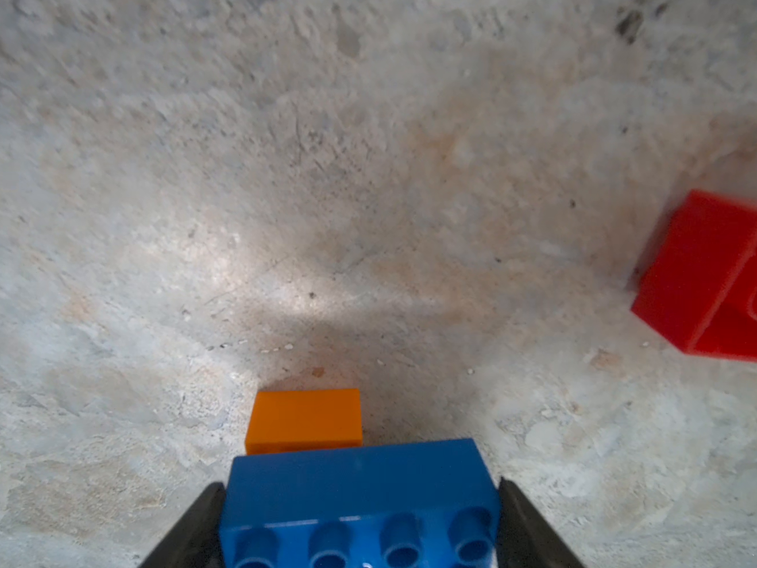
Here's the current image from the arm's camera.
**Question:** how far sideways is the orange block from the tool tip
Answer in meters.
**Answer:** 0.015 m left

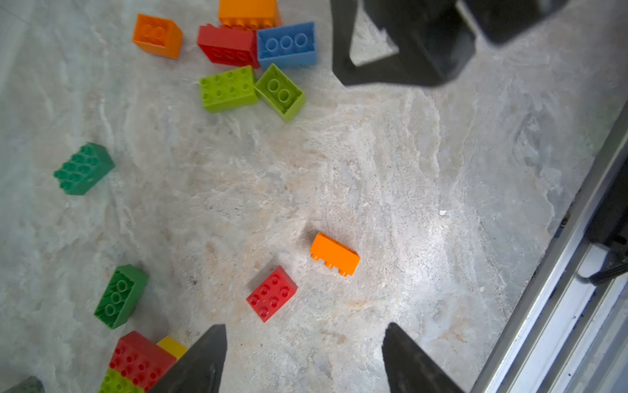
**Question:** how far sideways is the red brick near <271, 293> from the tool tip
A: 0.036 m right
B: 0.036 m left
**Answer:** B: 0.036 m left

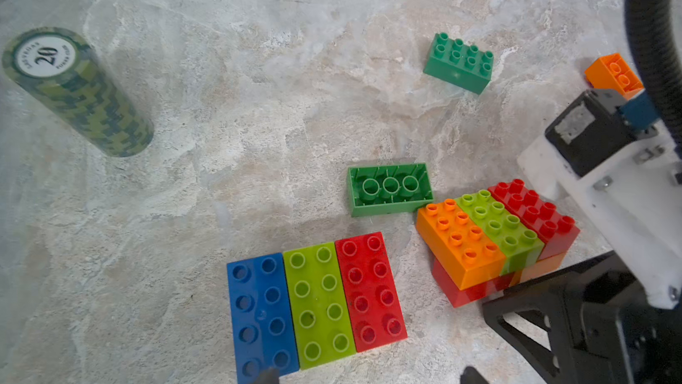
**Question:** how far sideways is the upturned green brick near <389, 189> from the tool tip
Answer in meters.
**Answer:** 0.016 m right

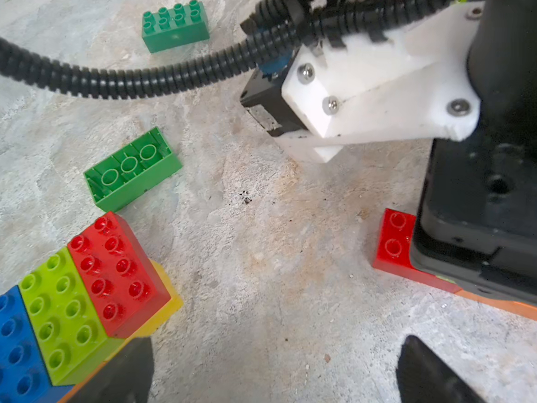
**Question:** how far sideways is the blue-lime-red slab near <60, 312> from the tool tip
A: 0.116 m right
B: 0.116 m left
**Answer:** B: 0.116 m left

